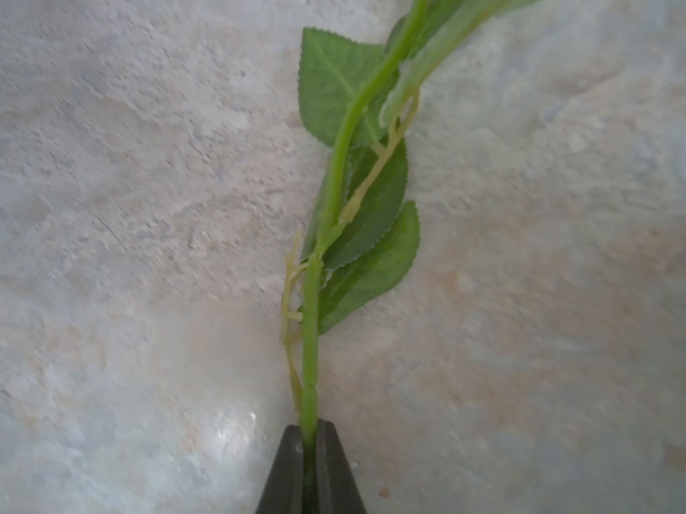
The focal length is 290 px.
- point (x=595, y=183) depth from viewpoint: 108 mm
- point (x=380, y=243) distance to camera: 97 mm
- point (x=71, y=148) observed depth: 107 mm
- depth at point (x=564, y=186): 108 mm
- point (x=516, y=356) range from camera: 103 mm
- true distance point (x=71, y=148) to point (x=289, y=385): 125 mm
